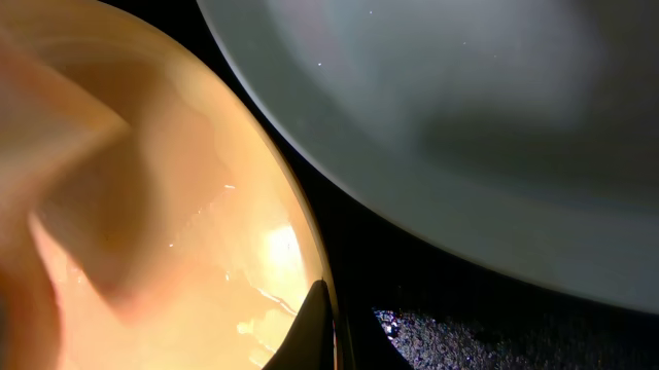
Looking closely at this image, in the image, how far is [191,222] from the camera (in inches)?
4.52

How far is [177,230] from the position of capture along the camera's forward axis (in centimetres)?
11.7

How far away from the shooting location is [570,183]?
7.5 cm

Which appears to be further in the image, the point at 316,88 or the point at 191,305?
the point at 191,305

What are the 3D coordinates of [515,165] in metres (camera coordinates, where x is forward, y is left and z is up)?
(0.078, -0.044, 0.004)

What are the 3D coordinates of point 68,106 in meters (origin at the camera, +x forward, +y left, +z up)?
(0.119, 0.093, 0.028)

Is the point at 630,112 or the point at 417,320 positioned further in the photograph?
the point at 417,320

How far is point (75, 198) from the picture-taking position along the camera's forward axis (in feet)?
0.417

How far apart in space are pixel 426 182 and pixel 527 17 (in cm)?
4.2

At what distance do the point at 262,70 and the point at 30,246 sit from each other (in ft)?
0.418

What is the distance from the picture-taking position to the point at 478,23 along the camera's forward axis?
2.97 inches

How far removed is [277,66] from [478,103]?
0.050 metres

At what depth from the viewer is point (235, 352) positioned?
112mm

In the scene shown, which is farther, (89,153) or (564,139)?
(89,153)

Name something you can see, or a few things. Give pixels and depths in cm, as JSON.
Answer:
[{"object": "tray floor", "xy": [432, 309], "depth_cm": 9.4}]

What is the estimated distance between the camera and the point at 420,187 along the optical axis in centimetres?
8.0

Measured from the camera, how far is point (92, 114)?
0.392 ft
